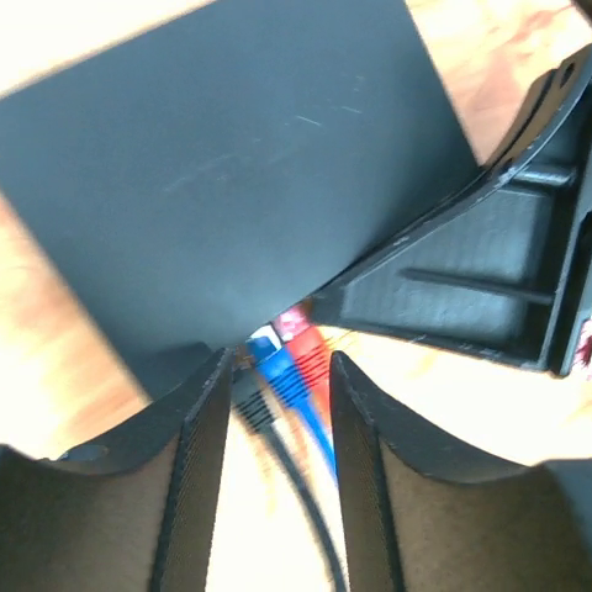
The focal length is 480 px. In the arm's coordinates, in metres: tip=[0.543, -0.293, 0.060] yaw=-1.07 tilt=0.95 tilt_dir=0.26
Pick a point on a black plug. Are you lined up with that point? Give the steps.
Black plug: at (249, 403)
Spot straight below the gripper: (259, 359)
Error right in the image ≈ -0.004 m
Error up in the image ≈ -0.015 m
Image right, in the arm's axes = (cos(yaw), sin(yaw)) = (cos(-1.07), sin(-1.07)) = (0.480, -0.877)
Image up, in the arm's axes = (-sin(yaw), cos(yaw)) = (0.877, 0.480)
Move = error right · image right + error up · image up = -0.004 · (0.480, -0.877) + (-0.015) · (0.877, 0.480) = (-0.015, -0.004) m
Goal = tip + move = (0.543, -0.293) + (-0.015, -0.004) = (0.528, -0.297) m
Distance to move = √((-0.015)² + (-0.004)²) = 0.016 m
Lined up (within 0.02 m)? 0.016 < 0.02, so yes
